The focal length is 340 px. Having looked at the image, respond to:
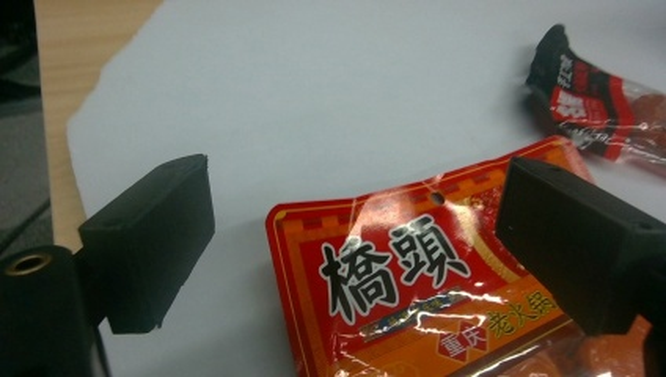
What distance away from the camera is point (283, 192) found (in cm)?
16.6

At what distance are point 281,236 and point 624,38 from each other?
15.03 inches

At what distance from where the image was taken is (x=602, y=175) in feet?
0.69

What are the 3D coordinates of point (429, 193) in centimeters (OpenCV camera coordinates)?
(4.9, 0.3, 17.2)

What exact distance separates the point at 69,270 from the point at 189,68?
0.17m

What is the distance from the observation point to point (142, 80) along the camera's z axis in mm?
191

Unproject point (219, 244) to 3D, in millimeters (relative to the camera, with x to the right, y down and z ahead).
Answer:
(-49, 24, 145)

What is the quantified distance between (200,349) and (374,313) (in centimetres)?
6.6

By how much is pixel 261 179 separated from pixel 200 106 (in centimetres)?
6.0

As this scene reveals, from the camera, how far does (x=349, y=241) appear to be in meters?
0.15

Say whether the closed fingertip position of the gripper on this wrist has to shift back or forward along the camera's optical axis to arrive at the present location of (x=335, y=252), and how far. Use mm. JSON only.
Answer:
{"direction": "forward", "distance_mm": 34}

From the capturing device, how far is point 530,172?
0.09 meters

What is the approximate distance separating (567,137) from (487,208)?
0.09m

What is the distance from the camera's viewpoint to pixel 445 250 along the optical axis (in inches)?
6.08

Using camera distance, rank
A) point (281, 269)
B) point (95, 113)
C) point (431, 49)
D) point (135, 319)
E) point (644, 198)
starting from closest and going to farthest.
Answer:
point (135, 319), point (281, 269), point (95, 113), point (644, 198), point (431, 49)

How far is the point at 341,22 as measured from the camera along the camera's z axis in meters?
0.26

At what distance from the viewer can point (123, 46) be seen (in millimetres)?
211

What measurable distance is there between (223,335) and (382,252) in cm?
7.1

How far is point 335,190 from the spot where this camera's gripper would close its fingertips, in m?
0.06

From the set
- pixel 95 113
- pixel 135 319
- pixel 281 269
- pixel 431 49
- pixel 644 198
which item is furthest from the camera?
pixel 431 49

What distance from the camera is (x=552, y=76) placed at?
0.24 metres

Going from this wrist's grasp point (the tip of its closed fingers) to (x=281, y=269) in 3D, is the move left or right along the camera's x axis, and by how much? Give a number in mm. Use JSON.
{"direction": "left", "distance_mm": 24}

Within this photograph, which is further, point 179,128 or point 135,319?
point 179,128

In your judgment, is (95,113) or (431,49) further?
(431,49)

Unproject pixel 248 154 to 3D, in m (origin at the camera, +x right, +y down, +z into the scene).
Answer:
(-0.043, -0.017, 0.174)

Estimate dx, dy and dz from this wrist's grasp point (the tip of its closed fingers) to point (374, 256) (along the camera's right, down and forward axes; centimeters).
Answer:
(1.3, 3.4, 3.8)
